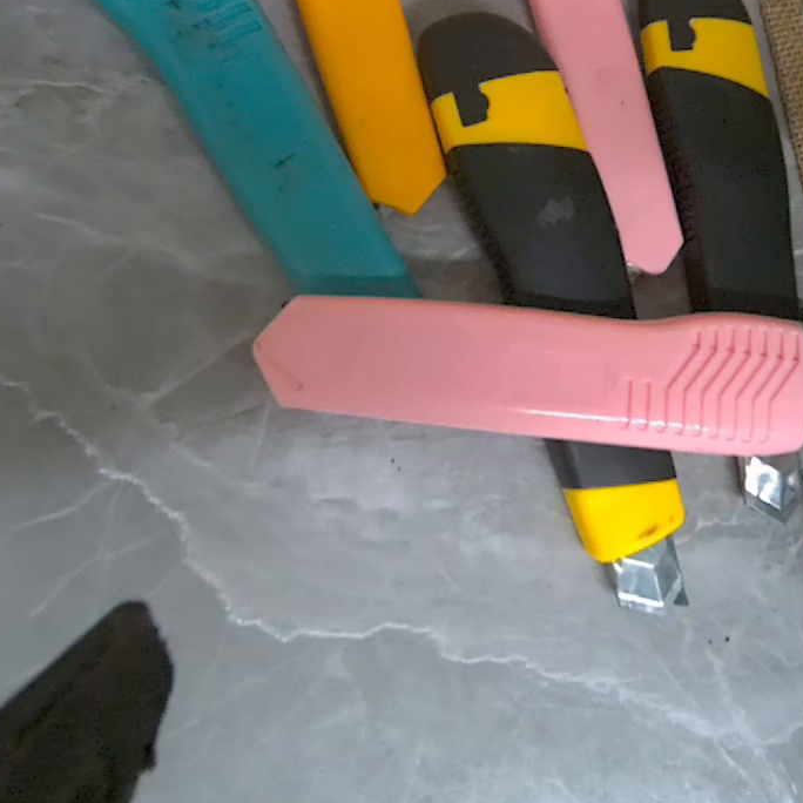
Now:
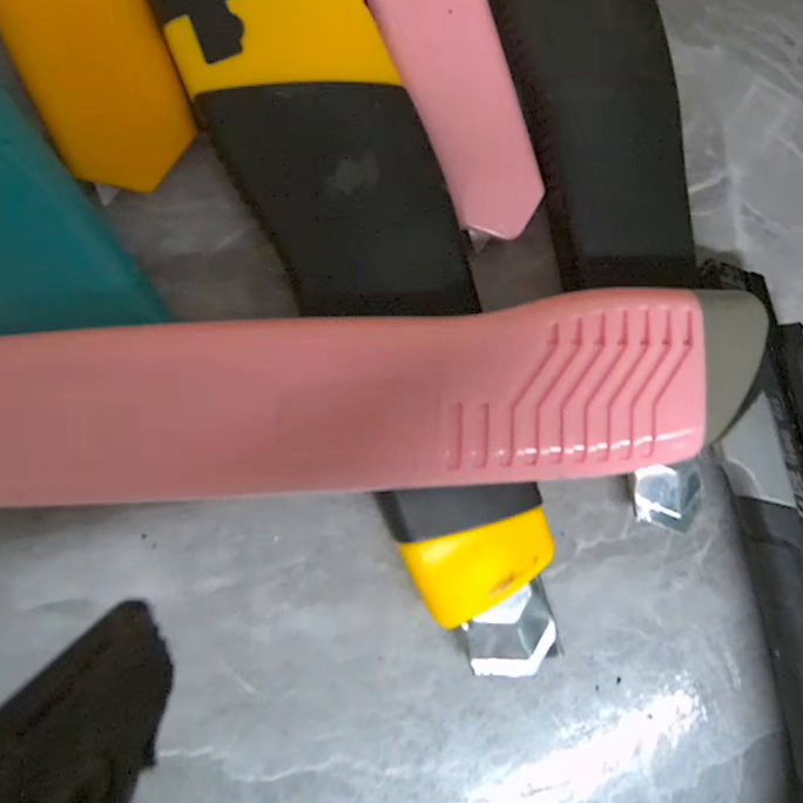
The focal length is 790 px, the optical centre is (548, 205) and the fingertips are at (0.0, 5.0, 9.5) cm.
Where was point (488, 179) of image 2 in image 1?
[645, 224]
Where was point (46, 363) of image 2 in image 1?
[367, 314]
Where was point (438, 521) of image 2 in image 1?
[601, 475]
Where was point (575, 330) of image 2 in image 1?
[713, 338]
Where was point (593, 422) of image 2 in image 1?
[725, 408]
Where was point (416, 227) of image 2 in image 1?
[594, 254]
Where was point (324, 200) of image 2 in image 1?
[536, 226]
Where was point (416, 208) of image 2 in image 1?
[595, 240]
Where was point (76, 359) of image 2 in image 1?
[386, 314]
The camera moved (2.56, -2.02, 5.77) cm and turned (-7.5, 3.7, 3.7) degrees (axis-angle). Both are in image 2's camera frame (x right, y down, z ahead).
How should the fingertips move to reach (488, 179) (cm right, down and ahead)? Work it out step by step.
Same point in image 1: (645, 224)
Lens distortion: small
Corrected for the turn = (645, 224) rotated by (7.5, -3.7, -3.7) degrees = (592, 116)
Parallax in x = 592 - 488 = 104 px
Pixels from centre = 592 - 548 = 44 px
Depth = (focal length * move right - pixels from centre * move ahead) / parallax = (790 * 2.56 - 44 * 5.77) / 104 = (2022.4 - 253.88) / 104 = 1768.52 / 104 = 17.0 cm
Right of the camera = (x - centre x) * depth / focal length = (488 - 548) * 17.0 / 790 = -1.3 cm
Down from the camera = (y - centre y) * depth / focal length = (179 - 205) * 17.0 / 790 = -0.6 cm
Offset = (right, down, depth) - fingertips = (-1.3, -0.6, 17.0) - (0.0, 5.0, 9.5) = (-1.3, -5.6, 7.5) cm
Would closing now pinch that exact spot? no
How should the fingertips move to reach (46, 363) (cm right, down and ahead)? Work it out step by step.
Same point in image 1: (367, 314)
Lens distortion: small
Corrected for the turn = (367, 314) rotated by (7.5, -3.7, -3.7) degrees = (319, 224)
Parallax in x = 319 - 46 = 273 px
Pixels from centre = 319 - 548 = -229 px
Depth = (focal length * move right - pixels from centre * move ahead) / parallax = (790 * 2.56 - (-229) * 5.77) / 273 = (2022.4 - (-1321.33)) / 273 = 3343.73 / 273 = 12.2 cm
Right of the camera = (x - centre x) * depth / focal length = (46 - 548) * 12.2 / 790 = -7.8 cm
Down from the camera = (y - centre y) * depth / focal length = (363 - 205) * 12.2 / 790 = 2.4 cm
Offset = (right, down, depth) - fingertips = (-7.8, 2.4, 12.2) - (0.0, 5.0, 9.5) = (-7.8, -2.6, 2.7) cm
Would closing now pinch that exact spot? no
